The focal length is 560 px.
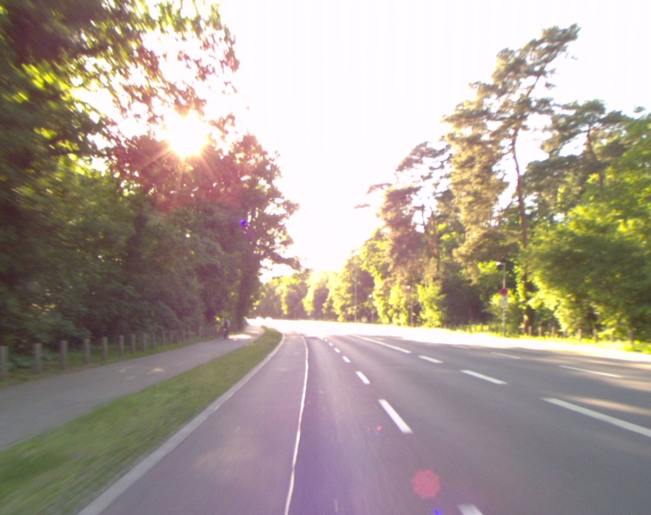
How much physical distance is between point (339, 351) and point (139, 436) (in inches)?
701

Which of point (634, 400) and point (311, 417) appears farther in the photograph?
point (634, 400)

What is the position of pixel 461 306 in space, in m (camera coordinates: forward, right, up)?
(60.32, 14.54, -5.48)

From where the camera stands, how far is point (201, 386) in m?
13.3

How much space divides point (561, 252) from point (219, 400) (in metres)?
24.3

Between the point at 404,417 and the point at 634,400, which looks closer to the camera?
the point at 404,417

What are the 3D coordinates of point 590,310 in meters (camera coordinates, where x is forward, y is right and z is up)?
(30.69, 14.40, -2.97)

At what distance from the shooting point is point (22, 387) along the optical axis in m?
12.9

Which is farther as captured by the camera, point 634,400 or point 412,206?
point 412,206

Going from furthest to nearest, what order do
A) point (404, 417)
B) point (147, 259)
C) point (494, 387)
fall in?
1. point (147, 259)
2. point (494, 387)
3. point (404, 417)

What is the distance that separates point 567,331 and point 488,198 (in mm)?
10015

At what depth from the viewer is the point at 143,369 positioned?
17747mm

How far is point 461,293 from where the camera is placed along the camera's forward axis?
62.1 meters

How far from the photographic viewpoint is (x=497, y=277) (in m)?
59.3

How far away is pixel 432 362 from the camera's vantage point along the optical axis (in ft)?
61.8

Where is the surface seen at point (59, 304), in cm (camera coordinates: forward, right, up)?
(1922, -935, -168)

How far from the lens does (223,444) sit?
7.40 metres

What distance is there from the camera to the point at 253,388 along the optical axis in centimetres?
1334

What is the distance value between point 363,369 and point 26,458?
1168 cm

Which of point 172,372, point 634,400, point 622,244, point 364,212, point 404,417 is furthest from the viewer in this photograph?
point 364,212

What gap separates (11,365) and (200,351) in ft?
37.8

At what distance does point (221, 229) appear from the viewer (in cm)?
4955

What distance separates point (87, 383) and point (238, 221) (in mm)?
34131
